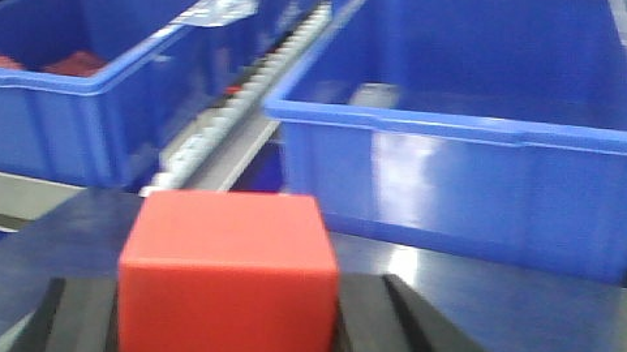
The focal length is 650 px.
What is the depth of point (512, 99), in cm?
96.4
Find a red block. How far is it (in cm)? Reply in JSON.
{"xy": [226, 316], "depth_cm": 10.1}
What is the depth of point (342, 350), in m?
0.100
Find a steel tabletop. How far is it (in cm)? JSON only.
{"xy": [3, 286], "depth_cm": 60.2}
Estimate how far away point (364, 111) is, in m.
0.617
